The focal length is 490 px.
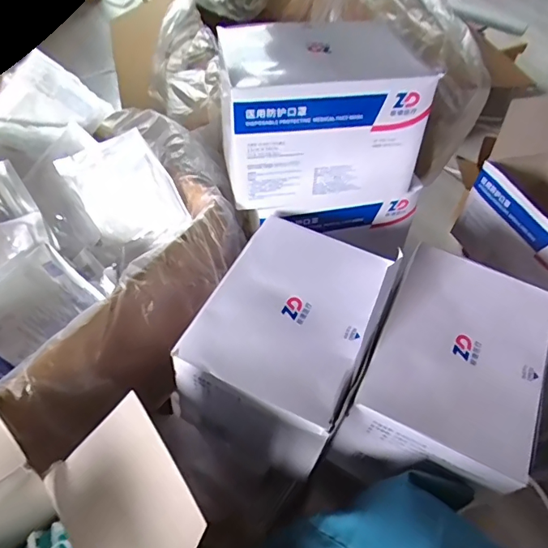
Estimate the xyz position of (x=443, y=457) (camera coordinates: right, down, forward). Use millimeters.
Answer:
(189, 204, 543)

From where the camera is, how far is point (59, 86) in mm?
697

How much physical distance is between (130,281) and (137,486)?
0.774 ft

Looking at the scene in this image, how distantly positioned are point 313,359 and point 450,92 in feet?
1.942

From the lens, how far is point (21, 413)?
0.481 m

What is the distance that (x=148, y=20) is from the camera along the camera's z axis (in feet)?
3.389

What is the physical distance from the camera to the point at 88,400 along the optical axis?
1.743ft

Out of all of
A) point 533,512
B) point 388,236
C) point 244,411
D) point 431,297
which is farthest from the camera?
point 533,512

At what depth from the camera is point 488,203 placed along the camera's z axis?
0.894 metres

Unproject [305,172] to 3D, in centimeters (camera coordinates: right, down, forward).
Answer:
(4.3, -14.1, 67.7)

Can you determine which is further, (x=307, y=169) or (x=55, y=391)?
(x=307, y=169)

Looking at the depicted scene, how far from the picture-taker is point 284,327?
0.593m

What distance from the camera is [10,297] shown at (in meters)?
0.595

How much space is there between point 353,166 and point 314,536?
1.525ft

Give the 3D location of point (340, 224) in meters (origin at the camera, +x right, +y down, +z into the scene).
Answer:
(0.105, -0.077, 0.765)

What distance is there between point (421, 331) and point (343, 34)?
0.393 m

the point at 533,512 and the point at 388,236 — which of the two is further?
the point at 533,512

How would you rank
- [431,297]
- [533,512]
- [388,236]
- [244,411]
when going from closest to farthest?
[244,411] < [431,297] < [388,236] < [533,512]

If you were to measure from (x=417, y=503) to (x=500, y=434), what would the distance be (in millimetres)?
119

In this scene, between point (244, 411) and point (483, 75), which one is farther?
point (483, 75)

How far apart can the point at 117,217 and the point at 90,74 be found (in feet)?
3.455

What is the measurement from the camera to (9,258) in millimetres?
638

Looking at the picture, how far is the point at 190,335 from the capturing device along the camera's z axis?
563 mm
